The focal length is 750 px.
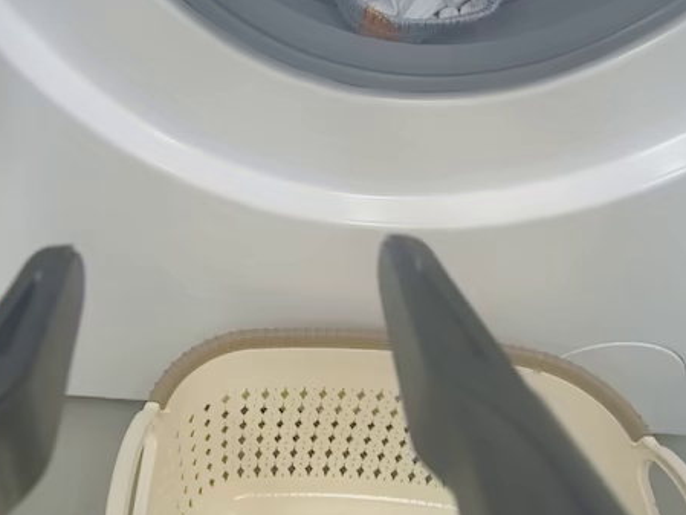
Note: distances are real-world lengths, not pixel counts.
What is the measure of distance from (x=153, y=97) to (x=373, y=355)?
0.650ft

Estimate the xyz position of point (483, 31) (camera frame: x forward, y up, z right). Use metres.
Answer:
(0.341, 0.103, 0.065)

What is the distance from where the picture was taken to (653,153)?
0.383m

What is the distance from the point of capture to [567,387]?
458 mm

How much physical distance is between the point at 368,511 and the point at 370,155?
0.826ft

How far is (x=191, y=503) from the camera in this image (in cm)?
47.9

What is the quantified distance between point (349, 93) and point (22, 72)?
151 mm

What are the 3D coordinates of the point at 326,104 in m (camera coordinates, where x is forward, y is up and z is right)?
(0.356, 0.073, -0.007)

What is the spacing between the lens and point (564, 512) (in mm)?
71

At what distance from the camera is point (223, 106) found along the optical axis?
0.351 metres

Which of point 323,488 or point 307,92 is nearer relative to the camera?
point 307,92

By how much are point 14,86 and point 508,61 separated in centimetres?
22.4

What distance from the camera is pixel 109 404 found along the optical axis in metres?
0.515

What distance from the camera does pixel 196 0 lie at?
30.8 centimetres

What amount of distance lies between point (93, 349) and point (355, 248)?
0.584 ft

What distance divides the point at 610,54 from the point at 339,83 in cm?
12.4

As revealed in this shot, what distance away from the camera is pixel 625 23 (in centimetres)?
33.4

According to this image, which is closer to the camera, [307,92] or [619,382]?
[307,92]

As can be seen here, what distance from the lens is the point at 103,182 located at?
357mm

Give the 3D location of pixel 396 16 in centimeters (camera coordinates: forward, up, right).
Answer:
(34.1, 11.2, 2.6)

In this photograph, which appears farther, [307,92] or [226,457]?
[226,457]
